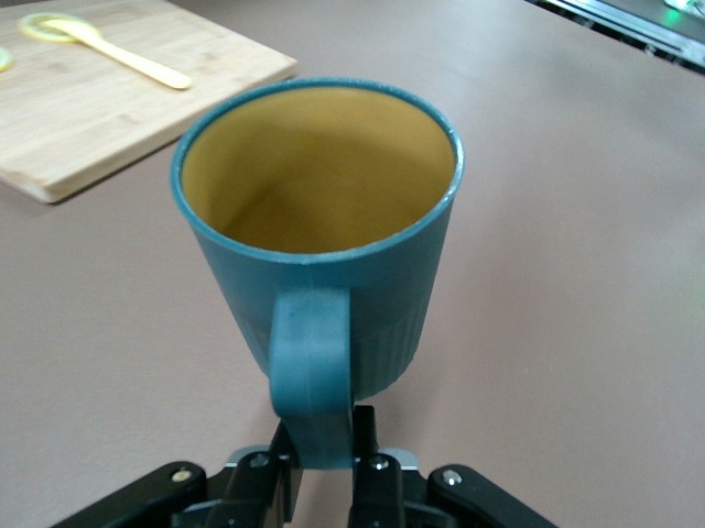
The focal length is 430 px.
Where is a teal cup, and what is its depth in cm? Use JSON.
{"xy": [314, 186], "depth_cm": 16.2}
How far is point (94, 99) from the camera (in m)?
0.345
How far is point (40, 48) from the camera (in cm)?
37.8
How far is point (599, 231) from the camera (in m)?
0.431
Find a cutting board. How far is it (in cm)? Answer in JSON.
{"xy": [82, 116], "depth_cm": 32.8}
